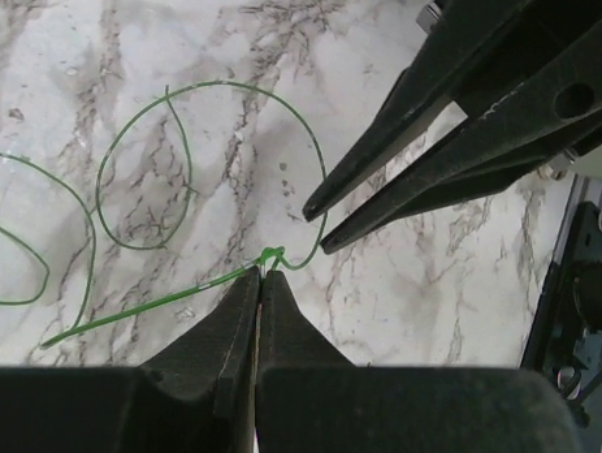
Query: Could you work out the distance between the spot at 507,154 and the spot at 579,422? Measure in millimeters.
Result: 404 millimeters
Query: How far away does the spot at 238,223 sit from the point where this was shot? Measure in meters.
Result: 0.330 meters
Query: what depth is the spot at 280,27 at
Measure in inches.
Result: 14.7 inches
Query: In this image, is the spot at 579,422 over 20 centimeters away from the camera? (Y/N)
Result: Y
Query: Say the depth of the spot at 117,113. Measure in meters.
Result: 0.301 meters
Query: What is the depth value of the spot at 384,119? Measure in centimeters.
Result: 15.1 centimeters
